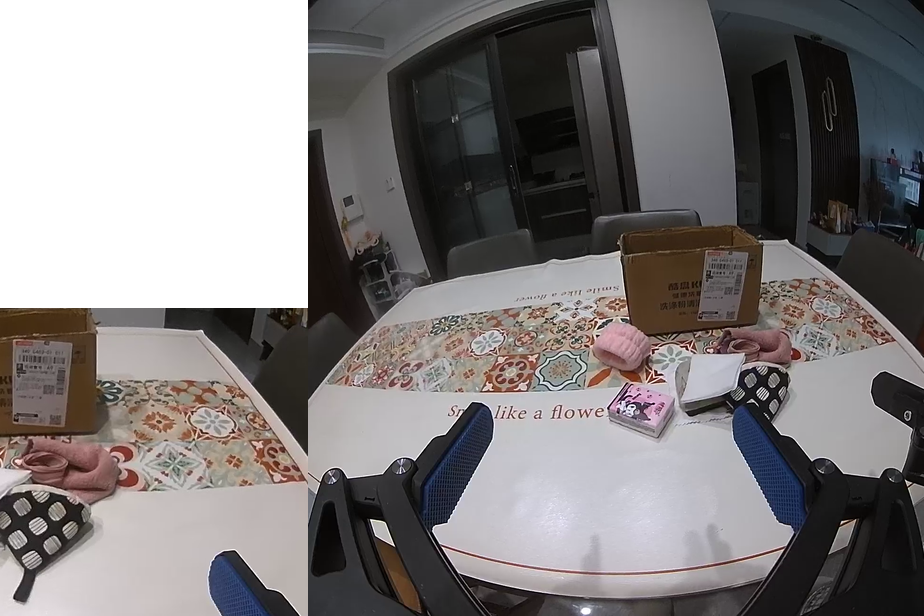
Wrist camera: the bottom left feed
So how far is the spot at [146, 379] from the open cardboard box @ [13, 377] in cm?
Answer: 29.2 centimetres
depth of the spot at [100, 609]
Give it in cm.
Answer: 29.8 centimetres
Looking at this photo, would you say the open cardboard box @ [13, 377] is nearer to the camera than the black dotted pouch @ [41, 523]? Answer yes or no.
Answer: No
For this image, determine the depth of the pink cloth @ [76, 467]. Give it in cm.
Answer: 41.0 centimetres
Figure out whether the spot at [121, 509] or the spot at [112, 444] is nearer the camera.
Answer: The spot at [121, 509]
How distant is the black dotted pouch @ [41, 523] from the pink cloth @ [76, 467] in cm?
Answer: 10.4 centimetres
